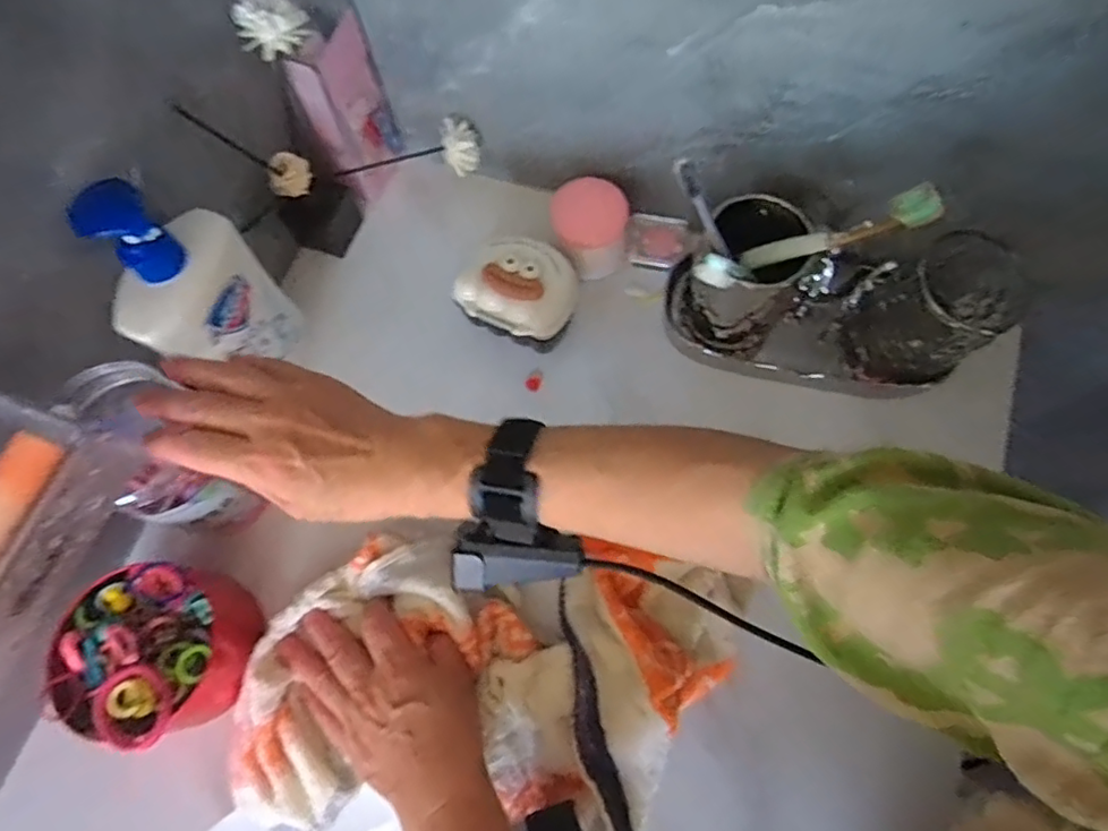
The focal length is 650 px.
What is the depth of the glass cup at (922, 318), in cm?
45.7
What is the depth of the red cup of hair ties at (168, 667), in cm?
41.7
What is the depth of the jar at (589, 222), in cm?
50.8
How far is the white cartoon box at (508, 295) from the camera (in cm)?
49.3
